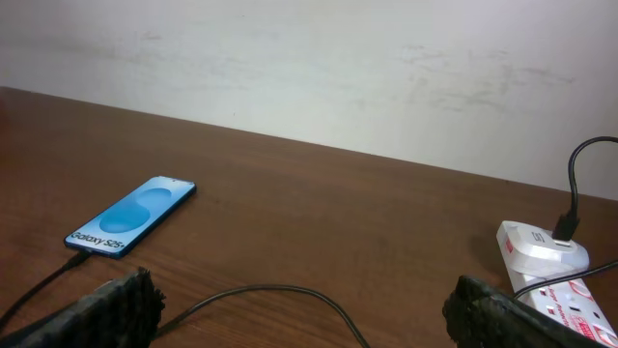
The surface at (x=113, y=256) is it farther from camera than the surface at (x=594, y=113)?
No.

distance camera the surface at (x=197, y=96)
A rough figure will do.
0.69 meters.

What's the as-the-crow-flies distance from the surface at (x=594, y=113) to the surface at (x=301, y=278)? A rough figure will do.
0.52 meters.

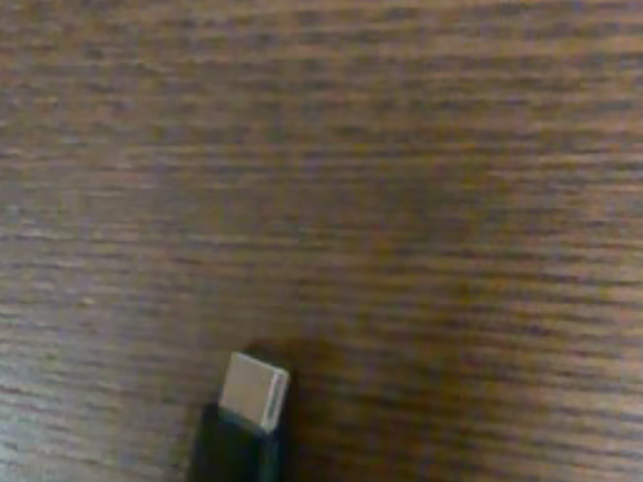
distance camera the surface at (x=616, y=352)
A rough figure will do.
0.09 meters.

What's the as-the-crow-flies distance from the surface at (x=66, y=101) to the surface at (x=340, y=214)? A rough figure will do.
0.04 meters.

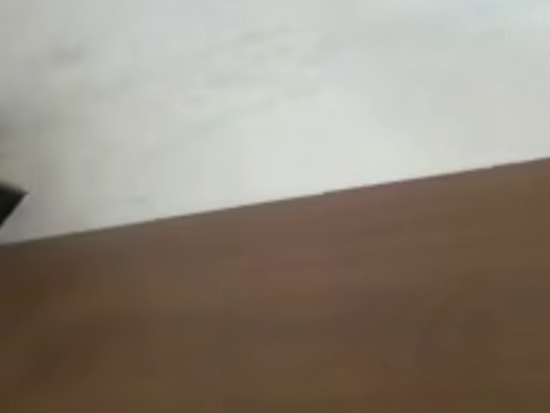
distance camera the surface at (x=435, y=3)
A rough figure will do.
0.61 meters.

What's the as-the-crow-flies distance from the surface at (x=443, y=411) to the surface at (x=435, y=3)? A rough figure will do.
0.31 meters.

